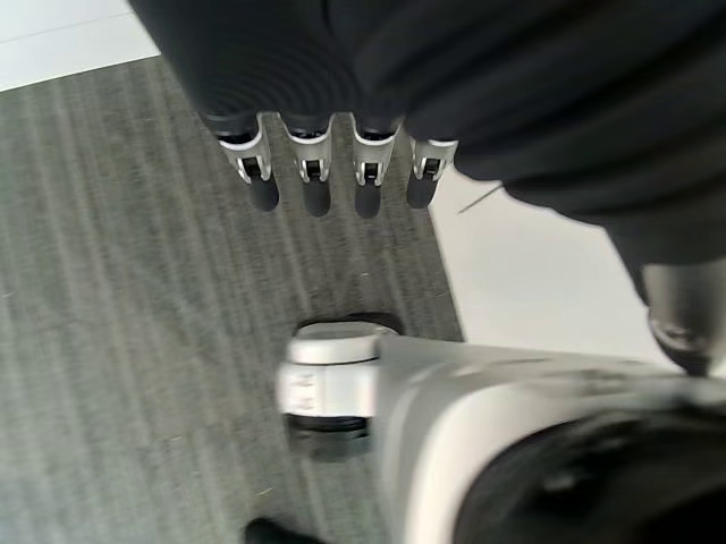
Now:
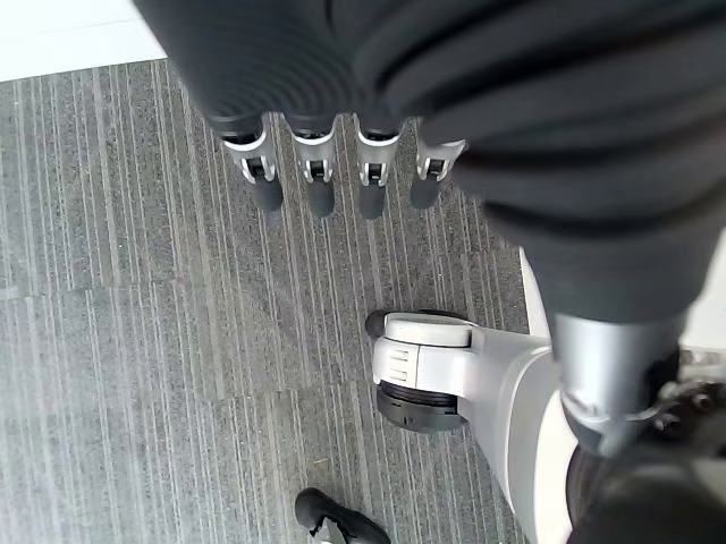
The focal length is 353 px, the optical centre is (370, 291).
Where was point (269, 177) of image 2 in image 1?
on the gripper
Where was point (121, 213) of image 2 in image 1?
[6, 258]
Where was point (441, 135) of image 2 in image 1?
on the gripper
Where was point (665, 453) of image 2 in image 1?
moved
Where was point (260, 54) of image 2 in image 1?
on the gripper
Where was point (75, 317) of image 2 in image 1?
out of view
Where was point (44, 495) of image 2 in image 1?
out of view
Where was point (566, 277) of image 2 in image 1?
moved
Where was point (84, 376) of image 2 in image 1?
out of view
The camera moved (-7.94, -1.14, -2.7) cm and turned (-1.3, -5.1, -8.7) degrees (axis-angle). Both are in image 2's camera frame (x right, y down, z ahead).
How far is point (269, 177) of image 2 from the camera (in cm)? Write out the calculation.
In image 1: it moves with the camera, so can't triangulate
Depth ≈ 16.7 cm
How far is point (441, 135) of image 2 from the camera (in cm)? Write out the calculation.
In image 1: it moves with the camera, so can't triangulate
Depth ≈ 7.1 cm
